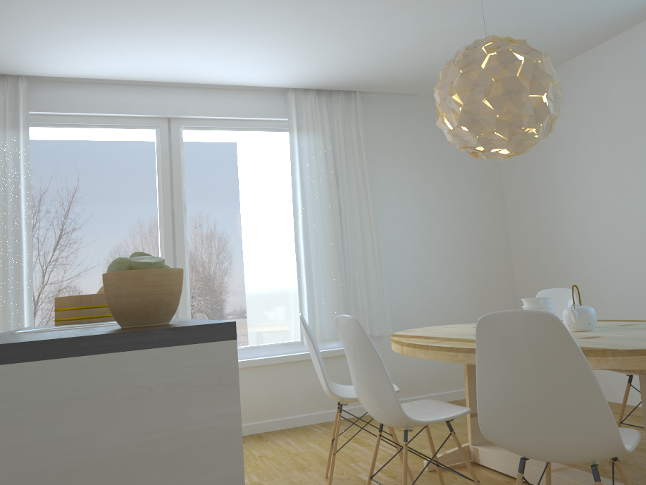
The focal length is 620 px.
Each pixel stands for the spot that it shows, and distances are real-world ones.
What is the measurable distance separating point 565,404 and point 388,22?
289cm

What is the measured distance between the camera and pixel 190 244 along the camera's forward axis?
16.1 ft

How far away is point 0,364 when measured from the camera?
1.25 m

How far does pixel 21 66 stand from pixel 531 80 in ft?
11.1

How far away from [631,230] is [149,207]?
360 centimetres

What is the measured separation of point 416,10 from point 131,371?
3191 millimetres

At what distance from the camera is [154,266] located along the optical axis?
1.59m

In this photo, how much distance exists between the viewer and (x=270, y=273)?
16.7 feet

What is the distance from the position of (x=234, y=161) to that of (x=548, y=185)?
8.77ft

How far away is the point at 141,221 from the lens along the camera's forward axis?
15.7 ft

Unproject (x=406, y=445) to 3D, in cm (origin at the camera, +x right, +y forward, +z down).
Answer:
(33, 252, 80)

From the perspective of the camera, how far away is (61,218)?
4.59 m

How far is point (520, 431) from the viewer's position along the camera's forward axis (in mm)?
1920

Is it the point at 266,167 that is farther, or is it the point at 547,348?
the point at 266,167

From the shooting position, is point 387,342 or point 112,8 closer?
point 112,8

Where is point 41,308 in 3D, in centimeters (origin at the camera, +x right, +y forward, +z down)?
(-198, 450, 46)

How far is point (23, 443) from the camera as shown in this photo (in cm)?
125

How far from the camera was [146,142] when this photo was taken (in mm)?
4853

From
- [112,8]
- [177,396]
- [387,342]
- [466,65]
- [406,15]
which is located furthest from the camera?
[387,342]

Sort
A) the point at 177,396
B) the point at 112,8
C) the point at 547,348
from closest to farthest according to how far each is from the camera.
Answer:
the point at 177,396 → the point at 547,348 → the point at 112,8

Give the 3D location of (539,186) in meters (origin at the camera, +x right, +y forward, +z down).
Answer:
(1.90, 5.40, -0.49)

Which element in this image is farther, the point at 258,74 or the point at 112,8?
the point at 258,74

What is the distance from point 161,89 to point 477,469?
349 centimetres
